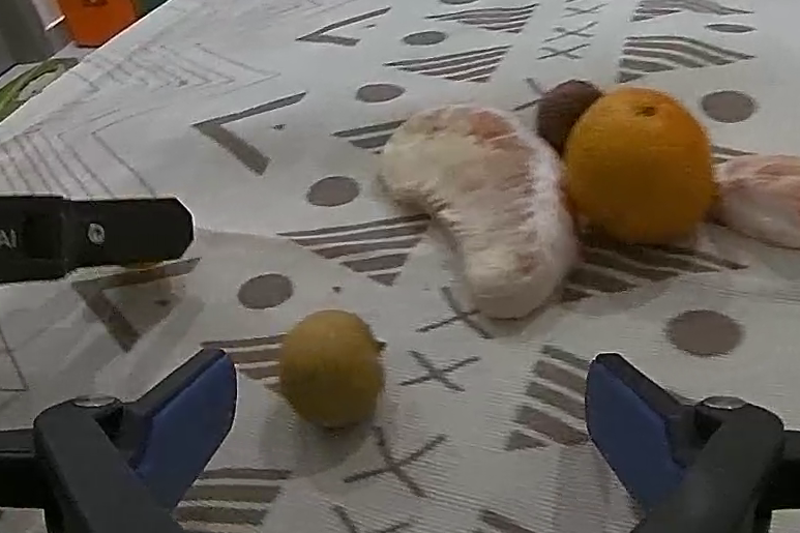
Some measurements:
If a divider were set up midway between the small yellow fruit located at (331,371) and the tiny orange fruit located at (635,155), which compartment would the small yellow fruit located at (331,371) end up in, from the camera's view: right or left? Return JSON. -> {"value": "left"}
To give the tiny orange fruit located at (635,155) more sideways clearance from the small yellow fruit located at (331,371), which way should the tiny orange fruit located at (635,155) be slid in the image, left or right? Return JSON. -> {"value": "right"}
